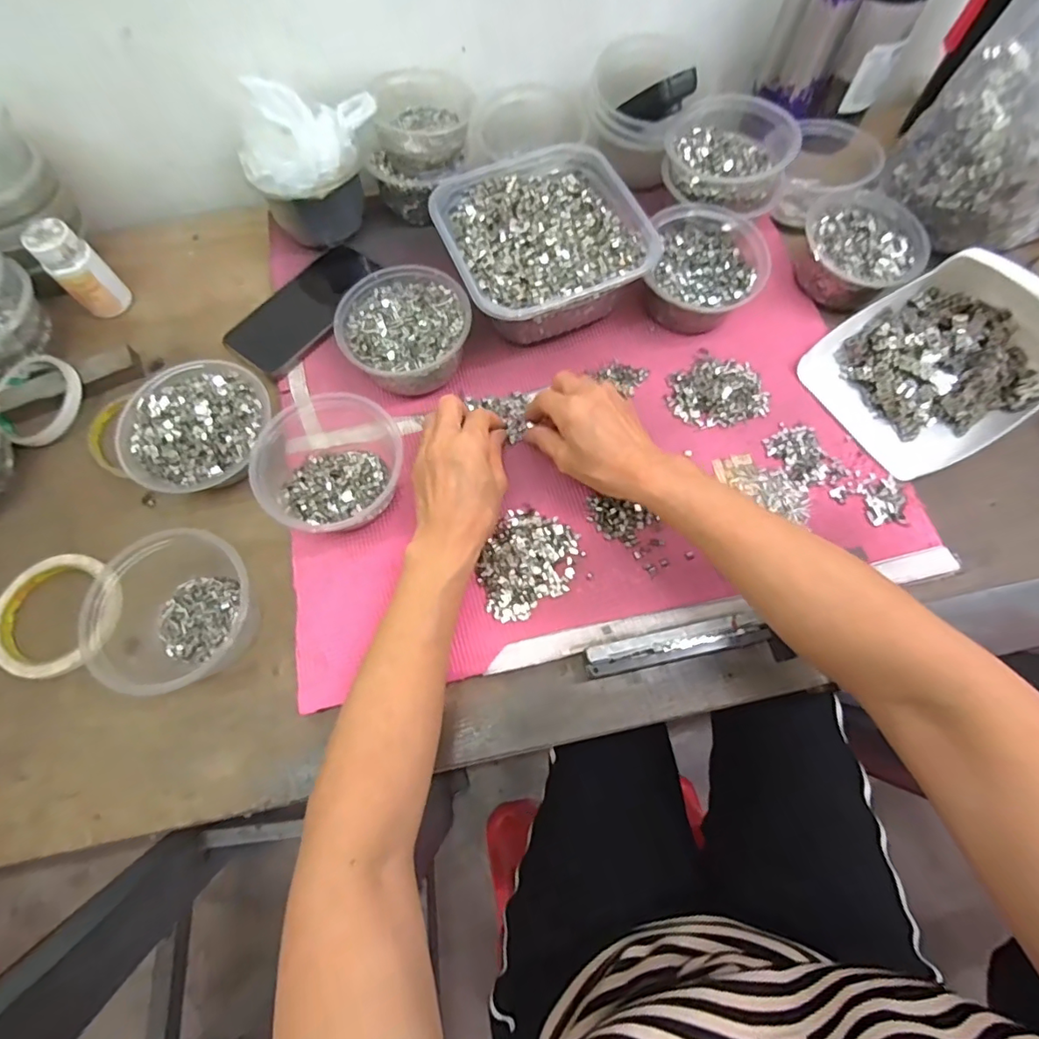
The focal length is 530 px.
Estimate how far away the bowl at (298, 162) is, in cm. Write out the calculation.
Endpoints: (295, 92), (295, 240)
Actual size ≈ 14.3 cm
Size in the image = 240 - 92 = 148 px
Depth = focal length * actual size / size in the image = 530 * 14.3 / 148 = 51.2 cm
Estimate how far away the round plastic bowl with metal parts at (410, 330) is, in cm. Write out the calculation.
Endpoints: (333, 330), (470, 330)
Actual size ≈ 12.3 cm
Size in the image = 470 - 333 = 137 px
Depth = focal length * actual size / size in the image = 530 * 12.3 / 137 = 47.6 cm
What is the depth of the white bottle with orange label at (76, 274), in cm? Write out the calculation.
Endpoints: (31, 222), (123, 314)
Actual size ≈ 12.5 cm
Size in the image = sqrt((123 - 31)^2 + (314 - 222)^2) = 130 px
Depth = focal length * actual size / size in the image = 530 * 12.5 / 130 = 51.0 cm
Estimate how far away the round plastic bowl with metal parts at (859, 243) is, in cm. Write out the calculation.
Endpoints: (797, 283), (916, 218)
Actual size ≈ 13.1 cm
Size in the image = sqrt((916 - 797)^2 + (283 - 218)^2) = 136 px
Depth = focal length * actual size / size in the image = 530 * 13.1 / 136 = 51.1 cm
